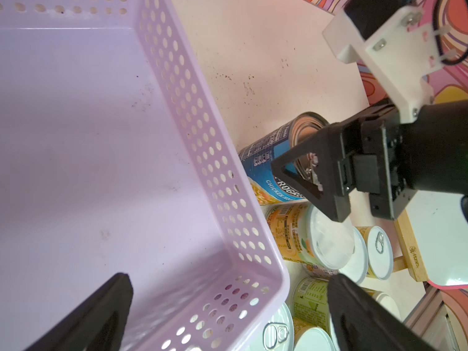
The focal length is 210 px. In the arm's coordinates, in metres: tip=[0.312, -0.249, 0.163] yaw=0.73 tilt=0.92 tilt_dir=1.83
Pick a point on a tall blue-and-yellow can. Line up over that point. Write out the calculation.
Tall blue-and-yellow can: at (266, 158)
Where the gripper would land: (156, 260)
Gap right in the image ≈ 0.090 m
Gap up in the image ≈ 0.097 m
Image right, in the arm's axes = (cos(yaw), sin(yaw)) = (cos(0.73), sin(0.73)) = (0.745, 0.667)
Image up, in the arm's axes = (-sin(yaw), cos(yaw)) = (-0.667, 0.745)
Move = gap right × image right + gap up × image up = 0.090 × (0.745, 0.667) + 0.097 × (-0.667, 0.745) = (0.002, 0.132) m
Target = tip + move = (0.312, -0.249) + (0.002, 0.132) = (0.314, -0.117) m
Distance to move = √(0.002² + 0.132²) = 0.132 m
Lined up to begin with (within 0.02 m)? 0.132 ≥ 0.02, so no
